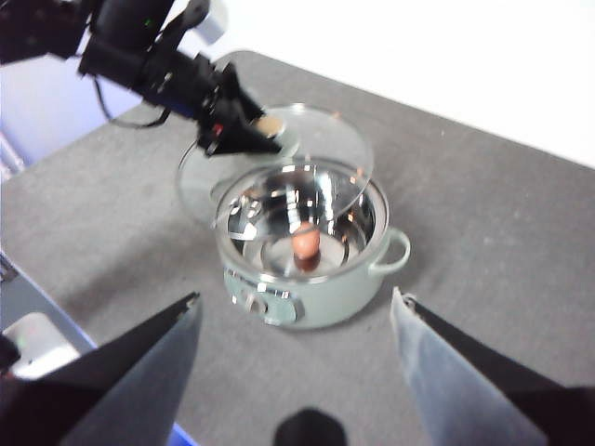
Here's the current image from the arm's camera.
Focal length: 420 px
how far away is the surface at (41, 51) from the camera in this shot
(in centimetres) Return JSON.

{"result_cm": 37.8}

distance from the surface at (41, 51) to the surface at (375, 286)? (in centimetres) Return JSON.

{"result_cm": 45.4}

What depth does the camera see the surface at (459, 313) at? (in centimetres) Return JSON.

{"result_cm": 59.6}

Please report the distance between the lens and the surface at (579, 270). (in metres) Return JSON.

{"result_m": 0.627}

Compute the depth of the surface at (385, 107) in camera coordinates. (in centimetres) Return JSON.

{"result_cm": 93.4}

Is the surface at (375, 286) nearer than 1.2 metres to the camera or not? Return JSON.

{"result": true}

